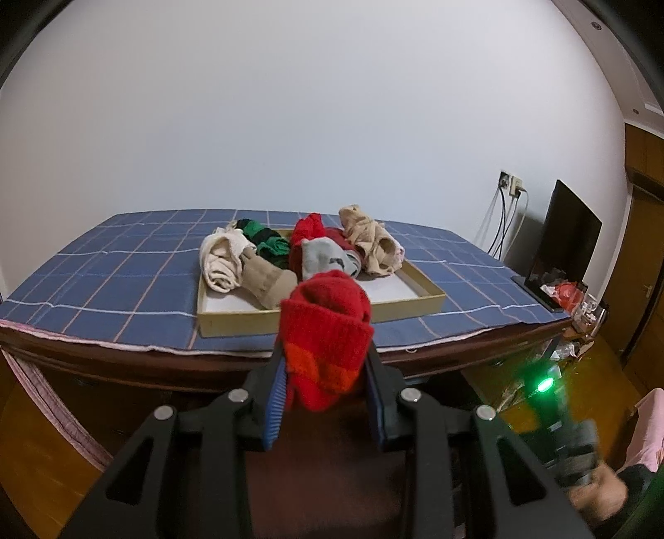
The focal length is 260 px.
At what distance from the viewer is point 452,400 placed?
0.34 metres

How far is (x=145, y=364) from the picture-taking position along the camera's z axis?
189mm

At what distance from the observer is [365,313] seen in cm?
11.6

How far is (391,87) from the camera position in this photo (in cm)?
58.3

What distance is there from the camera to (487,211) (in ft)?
2.88

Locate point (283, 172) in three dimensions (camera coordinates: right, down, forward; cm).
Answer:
(-12.2, -31.4, 66.5)

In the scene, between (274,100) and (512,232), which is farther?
(512,232)

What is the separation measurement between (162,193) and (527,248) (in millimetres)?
1622

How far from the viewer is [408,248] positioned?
575mm

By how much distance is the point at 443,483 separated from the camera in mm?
41

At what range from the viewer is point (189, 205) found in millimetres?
644

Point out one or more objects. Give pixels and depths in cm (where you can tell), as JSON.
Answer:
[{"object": "black monitor", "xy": [565, 241]}, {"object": "blue checked cloth", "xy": [112, 282], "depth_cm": 27.5}, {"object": "shallow cardboard tray", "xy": [237, 324], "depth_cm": 23.2}, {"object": "red knitted roll", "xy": [328, 328], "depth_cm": 10.2}, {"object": "green light", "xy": [548, 384]}]

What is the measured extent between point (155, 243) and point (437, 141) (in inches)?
33.83

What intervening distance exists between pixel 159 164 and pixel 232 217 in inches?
11.73

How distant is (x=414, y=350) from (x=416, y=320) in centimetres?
5.7

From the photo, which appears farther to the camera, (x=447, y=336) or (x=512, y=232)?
(x=512, y=232)

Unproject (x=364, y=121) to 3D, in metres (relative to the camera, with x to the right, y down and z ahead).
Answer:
(0.112, -0.473, 0.631)

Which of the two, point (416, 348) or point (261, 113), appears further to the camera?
point (261, 113)
